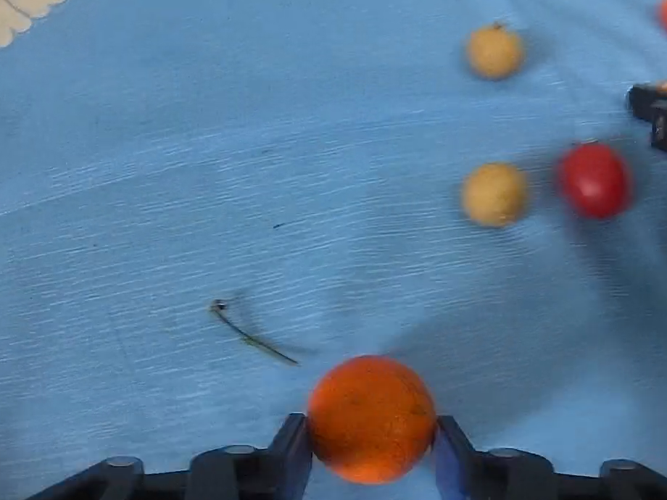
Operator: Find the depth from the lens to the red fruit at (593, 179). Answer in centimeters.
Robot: Approximately 19.7 cm.
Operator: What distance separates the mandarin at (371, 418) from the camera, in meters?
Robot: I'd estimate 0.130 m.
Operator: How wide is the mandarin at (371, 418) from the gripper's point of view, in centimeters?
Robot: Looks like 3.3 cm.
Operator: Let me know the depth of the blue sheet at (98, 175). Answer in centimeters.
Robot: Depth: 19.5 cm.
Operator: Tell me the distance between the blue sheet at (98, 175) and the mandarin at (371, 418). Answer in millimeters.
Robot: approx 151 mm
